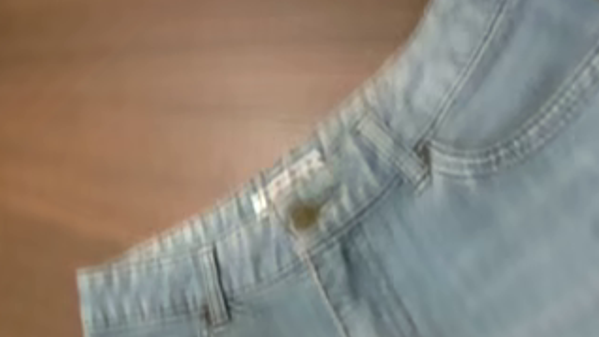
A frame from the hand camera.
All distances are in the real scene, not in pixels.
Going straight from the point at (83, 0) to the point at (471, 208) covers 36.1 centimeters.
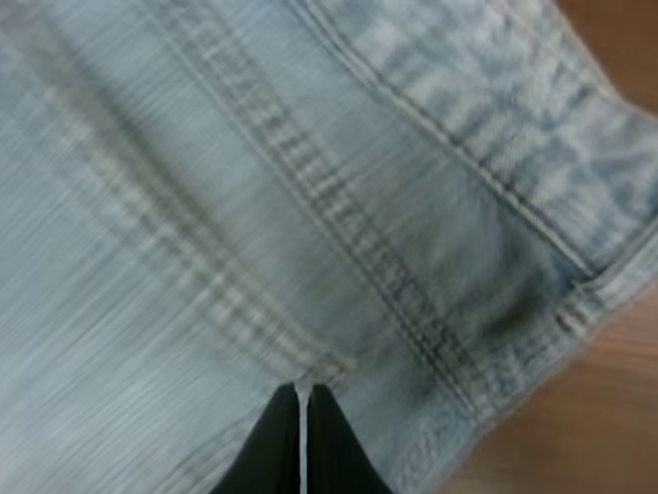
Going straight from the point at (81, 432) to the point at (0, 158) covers 10.8 centimeters.
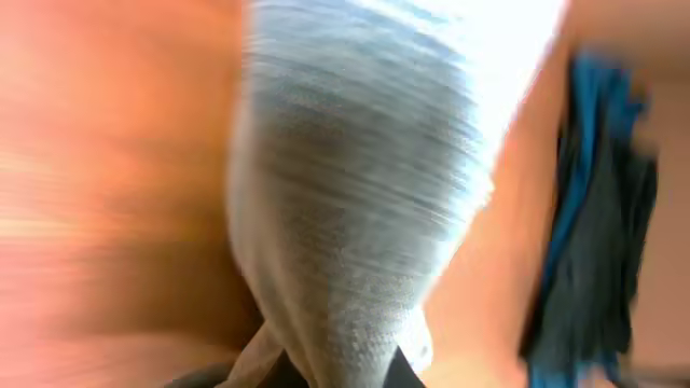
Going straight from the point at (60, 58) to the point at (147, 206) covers 7.6 centimeters.
